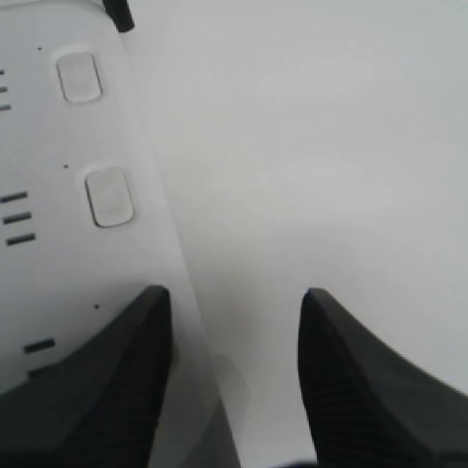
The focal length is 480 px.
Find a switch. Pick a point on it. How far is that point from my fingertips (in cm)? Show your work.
Where the fingertips would meet: at (235, 349), depth: about 12.0 cm
Switch: at (107, 185), depth: about 13.9 cm
Forward = object depth - fingertip depth = 13.9 - 12.0 = 1.9 cm
Right of the fingertips: about -3.7 cm
Down from the fingertips: about -4.2 cm
Distance = sqrt(forward^2 + right^2 + down^2) = sqrt(1.9^2 + (-3.7)^2 + (-4.2)^2) = 5.9 cm
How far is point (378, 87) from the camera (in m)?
0.191
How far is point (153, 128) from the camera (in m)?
0.177
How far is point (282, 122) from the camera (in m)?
0.182
